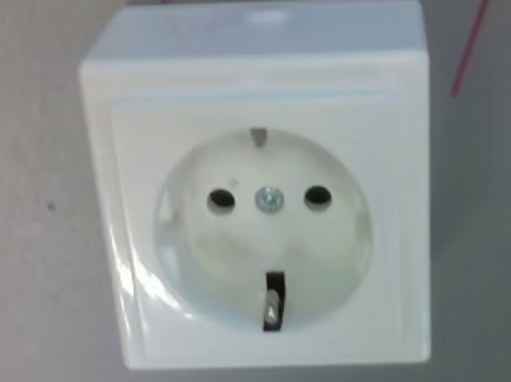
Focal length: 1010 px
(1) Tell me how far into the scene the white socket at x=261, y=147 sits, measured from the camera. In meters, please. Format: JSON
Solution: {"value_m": 0.181}
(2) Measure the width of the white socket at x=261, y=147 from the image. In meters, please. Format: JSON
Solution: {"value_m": 0.058}
